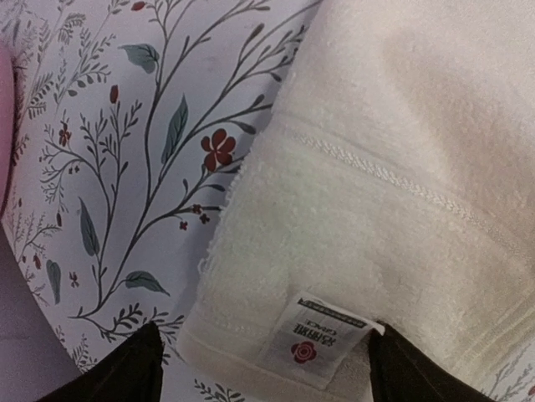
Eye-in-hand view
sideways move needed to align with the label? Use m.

Right: 0.018 m.

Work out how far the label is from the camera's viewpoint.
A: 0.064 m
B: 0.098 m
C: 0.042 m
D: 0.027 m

B

